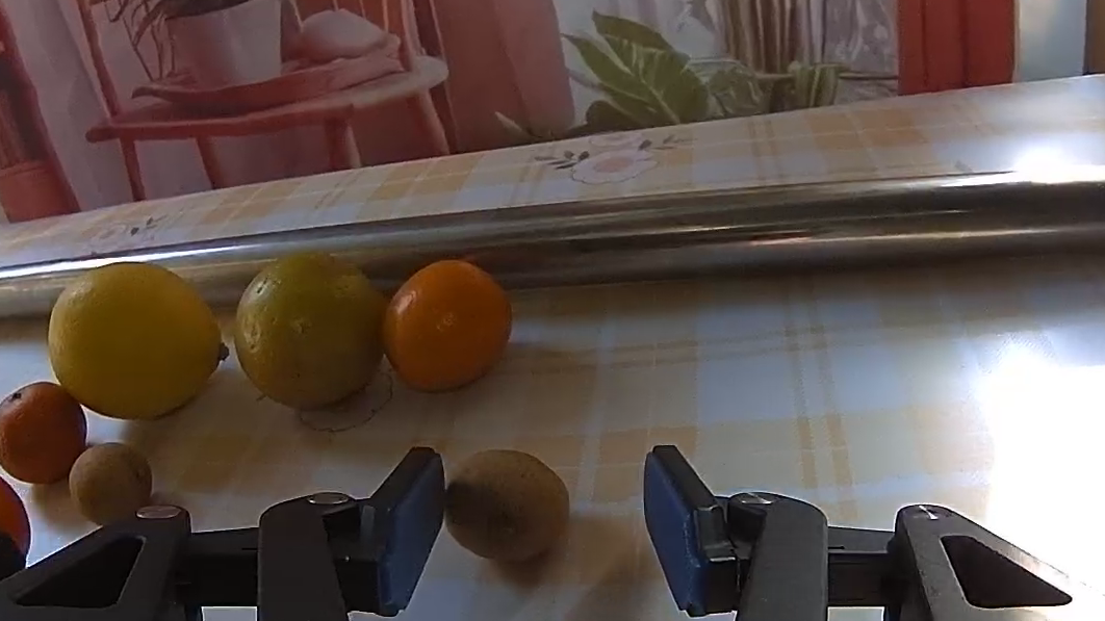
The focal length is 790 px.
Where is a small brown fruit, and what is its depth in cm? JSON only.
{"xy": [507, 499], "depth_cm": 16.7}
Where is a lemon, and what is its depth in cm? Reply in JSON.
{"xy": [131, 335], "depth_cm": 22.7}
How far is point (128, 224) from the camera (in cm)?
42.5
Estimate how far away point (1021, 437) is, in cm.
16.8
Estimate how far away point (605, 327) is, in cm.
24.4
